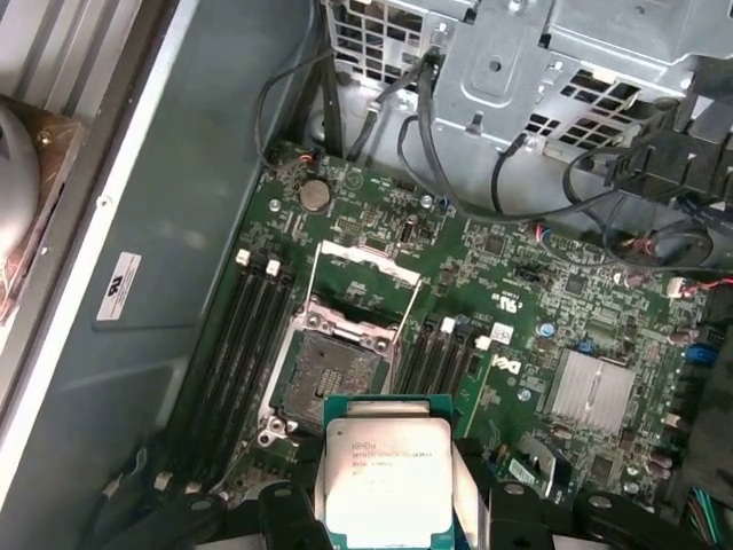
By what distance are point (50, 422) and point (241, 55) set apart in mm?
187

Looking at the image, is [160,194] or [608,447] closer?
[160,194]

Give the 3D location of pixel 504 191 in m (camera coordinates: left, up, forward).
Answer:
(-0.098, 0.061, 0.314)

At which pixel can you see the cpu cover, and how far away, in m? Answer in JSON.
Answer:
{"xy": [357, 258], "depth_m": 0.301}

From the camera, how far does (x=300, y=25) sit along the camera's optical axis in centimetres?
29.1

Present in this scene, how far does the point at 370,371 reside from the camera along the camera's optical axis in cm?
29.2

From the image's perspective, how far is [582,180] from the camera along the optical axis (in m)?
0.316

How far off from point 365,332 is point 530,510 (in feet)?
0.630

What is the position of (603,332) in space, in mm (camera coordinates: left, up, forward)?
(-156, -34, 294)

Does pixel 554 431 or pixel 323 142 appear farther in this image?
pixel 323 142

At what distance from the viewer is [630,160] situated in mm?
234

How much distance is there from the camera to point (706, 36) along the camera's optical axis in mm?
211

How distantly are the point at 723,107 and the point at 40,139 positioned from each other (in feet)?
1.385

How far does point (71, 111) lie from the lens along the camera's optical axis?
0.337 meters

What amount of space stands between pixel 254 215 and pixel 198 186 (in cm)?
7.5

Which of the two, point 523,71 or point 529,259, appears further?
point 529,259

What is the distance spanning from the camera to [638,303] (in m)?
0.295

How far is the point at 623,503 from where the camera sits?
104mm
